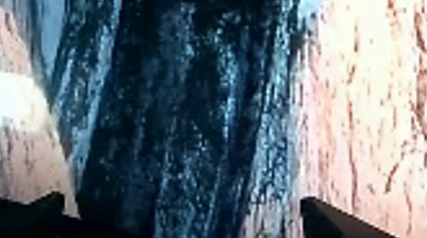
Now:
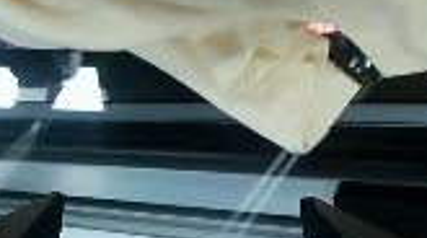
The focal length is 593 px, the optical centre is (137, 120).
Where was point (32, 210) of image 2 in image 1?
on the gripper
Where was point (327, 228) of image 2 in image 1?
on the gripper
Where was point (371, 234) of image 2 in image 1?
on the gripper
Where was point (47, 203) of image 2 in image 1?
on the gripper
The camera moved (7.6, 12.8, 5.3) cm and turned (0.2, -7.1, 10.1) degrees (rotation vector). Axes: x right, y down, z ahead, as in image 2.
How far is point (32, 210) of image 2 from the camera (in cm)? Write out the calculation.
Same point in image 1: it moves with the camera, so can't triangulate
Depth ≈ 14.8 cm
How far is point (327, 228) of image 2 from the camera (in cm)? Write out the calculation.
Same point in image 1: it moves with the camera, so can't triangulate
Depth ≈ 14.5 cm
